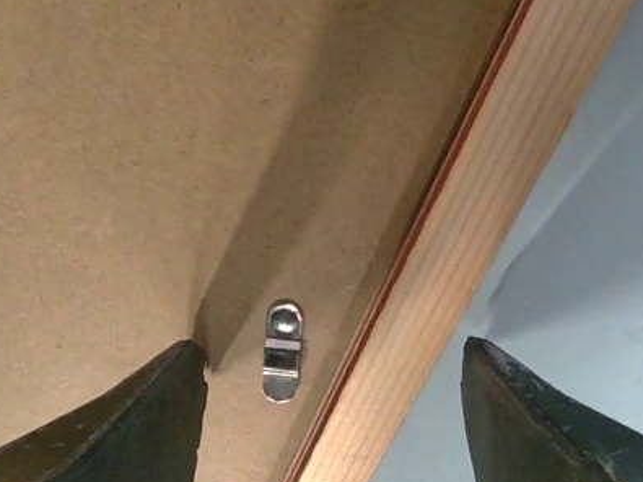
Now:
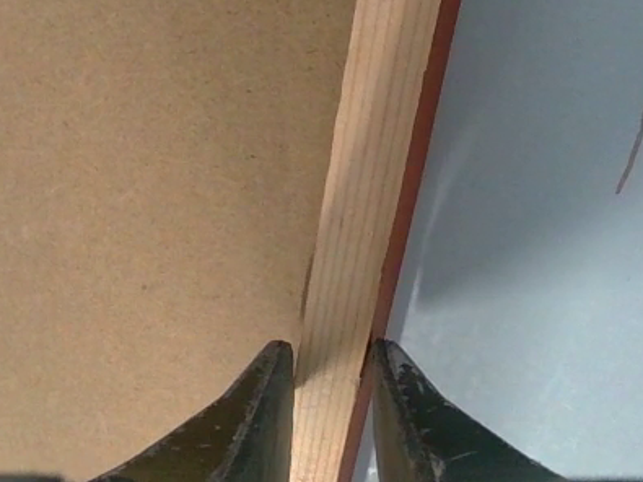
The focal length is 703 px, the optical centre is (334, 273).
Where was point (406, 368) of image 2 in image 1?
on the gripper
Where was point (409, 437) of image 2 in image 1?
on the gripper
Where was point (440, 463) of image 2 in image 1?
on the gripper
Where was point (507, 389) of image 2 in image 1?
out of view
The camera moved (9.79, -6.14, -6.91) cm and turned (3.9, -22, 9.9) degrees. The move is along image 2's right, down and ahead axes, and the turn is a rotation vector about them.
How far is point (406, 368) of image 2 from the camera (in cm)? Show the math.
Same point in image 1: it moves with the camera, so can't triangulate
Depth by eye ≈ 12.3 cm
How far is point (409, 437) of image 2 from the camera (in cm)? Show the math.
Same point in image 1: it moves with the camera, so can't triangulate
Depth by eye ≈ 9.2 cm
